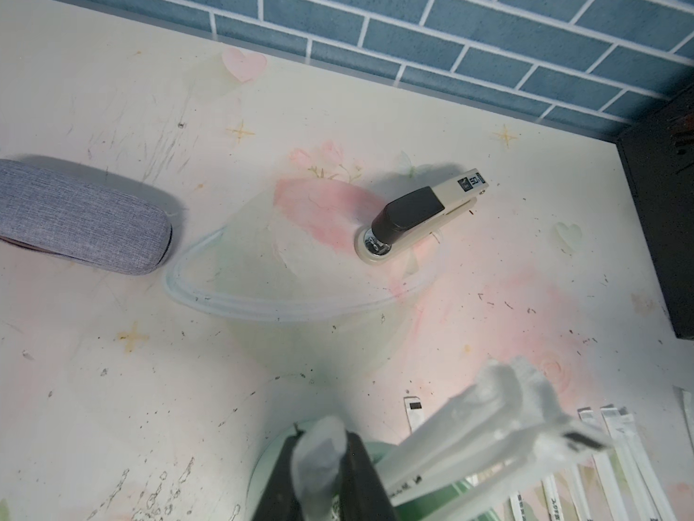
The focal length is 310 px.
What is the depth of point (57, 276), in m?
0.256
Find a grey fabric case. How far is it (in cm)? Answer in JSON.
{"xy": [56, 217], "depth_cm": 24.0}
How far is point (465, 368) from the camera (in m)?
0.288
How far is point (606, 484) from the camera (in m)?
0.275
